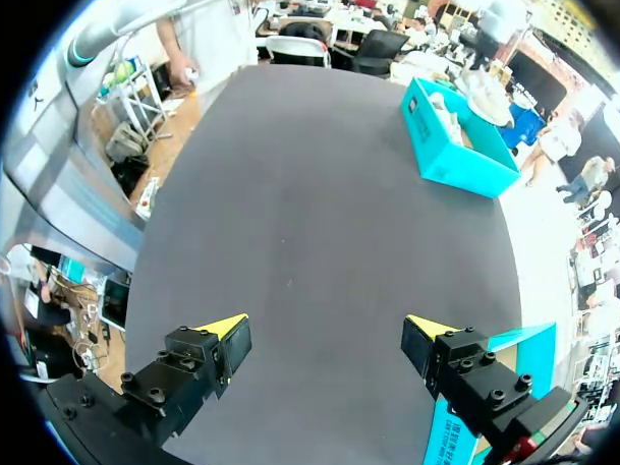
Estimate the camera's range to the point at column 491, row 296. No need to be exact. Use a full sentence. From the viewpoint of this photo, the point at column 491, row 296 is 14 inches away.
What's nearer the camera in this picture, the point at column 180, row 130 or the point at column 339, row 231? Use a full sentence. Looking at the point at column 180, row 130 and the point at column 339, row 231, the camera sits closer to the point at column 339, row 231.
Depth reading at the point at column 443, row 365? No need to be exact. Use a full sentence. The depth at the point at column 443, row 365 is 2 inches.
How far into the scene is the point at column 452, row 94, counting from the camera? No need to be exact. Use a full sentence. The estimated depth of the point at column 452, row 94 from the camera is 20 inches.
